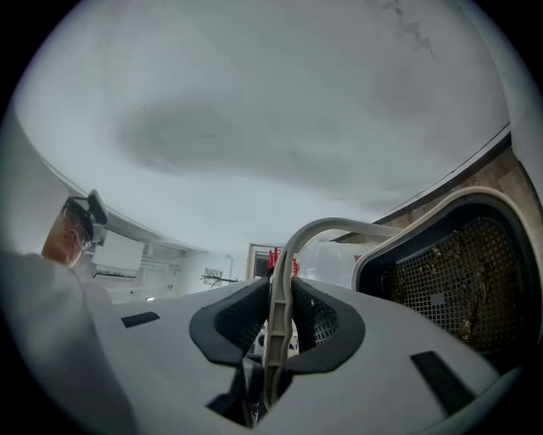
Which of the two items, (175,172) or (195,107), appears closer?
(195,107)

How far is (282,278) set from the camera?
101mm

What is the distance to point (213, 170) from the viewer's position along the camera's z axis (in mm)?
339

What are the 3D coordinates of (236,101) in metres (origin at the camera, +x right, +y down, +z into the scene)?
(-0.062, -0.185, 0.162)

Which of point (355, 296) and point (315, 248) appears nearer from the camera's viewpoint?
point (355, 296)

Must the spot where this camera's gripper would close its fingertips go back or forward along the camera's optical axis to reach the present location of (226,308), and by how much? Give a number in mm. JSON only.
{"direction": "back", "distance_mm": 46}

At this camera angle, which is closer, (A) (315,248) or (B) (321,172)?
(B) (321,172)

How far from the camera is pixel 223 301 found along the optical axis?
0.218 ft

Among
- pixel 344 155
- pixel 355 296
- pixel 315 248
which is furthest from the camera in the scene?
pixel 315 248

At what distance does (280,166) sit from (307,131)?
0.11m

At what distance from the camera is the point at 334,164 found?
263 millimetres

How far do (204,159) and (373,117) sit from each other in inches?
14.87

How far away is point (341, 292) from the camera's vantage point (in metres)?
0.07

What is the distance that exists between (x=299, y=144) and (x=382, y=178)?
0.24 metres

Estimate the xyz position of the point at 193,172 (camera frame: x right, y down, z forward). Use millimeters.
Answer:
(-259, -137, 356)

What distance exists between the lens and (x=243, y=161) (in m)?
0.29

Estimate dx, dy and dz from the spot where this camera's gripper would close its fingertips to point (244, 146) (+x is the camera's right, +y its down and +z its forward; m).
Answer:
(-0.057, -0.202, 0.146)

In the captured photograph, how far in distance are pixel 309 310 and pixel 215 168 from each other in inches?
14.80

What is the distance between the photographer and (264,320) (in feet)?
0.30

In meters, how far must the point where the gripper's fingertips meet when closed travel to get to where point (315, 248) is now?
0.40

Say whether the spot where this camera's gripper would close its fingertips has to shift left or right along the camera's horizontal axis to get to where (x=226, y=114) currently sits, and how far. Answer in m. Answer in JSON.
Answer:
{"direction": "left", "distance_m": 0.077}

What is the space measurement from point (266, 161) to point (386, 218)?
1.811 ft

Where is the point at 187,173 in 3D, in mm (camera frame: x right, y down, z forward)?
(-288, -139, 363)

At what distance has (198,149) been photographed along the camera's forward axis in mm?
266

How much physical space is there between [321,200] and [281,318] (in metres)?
0.39

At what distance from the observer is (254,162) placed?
29.8 cm

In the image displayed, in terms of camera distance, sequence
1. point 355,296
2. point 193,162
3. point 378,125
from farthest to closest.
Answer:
point 193,162, point 378,125, point 355,296
